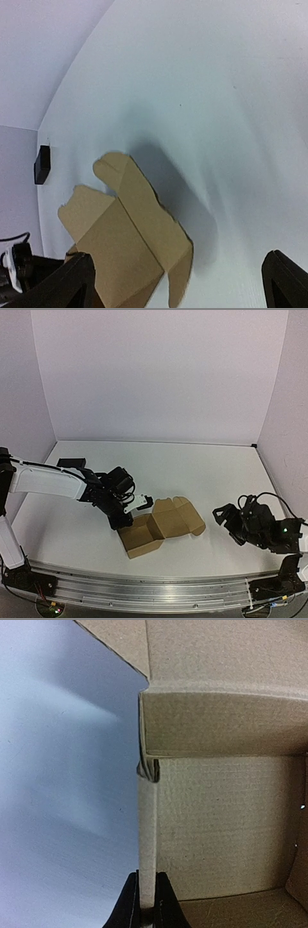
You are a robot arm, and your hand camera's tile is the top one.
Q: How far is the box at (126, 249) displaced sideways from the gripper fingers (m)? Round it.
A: left by 0.05 m
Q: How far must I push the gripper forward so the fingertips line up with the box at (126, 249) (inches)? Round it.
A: 3 in
